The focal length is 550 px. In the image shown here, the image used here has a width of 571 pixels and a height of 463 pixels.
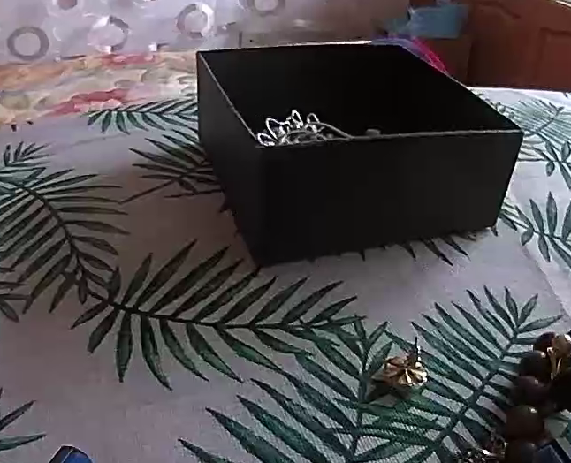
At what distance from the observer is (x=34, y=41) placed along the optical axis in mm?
1825

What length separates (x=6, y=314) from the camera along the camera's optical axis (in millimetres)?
200

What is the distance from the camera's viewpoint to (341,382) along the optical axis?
181mm

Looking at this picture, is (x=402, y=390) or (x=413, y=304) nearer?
(x=402, y=390)

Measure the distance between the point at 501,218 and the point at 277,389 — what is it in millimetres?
162

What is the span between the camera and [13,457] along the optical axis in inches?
5.80

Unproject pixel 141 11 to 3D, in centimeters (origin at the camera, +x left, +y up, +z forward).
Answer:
(55.0, 85.2, 191.8)

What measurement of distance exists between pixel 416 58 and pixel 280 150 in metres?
0.154

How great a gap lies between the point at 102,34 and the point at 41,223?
6.284ft

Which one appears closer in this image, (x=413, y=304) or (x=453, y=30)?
(x=413, y=304)

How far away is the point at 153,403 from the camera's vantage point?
0.170m

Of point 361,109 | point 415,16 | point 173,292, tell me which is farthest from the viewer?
point 415,16

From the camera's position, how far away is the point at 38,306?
20.5cm

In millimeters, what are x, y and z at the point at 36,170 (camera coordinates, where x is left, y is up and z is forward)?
(146, 39, 297)

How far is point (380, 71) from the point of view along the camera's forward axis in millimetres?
323

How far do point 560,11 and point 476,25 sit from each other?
0.417 metres

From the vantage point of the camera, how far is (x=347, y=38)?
2204mm
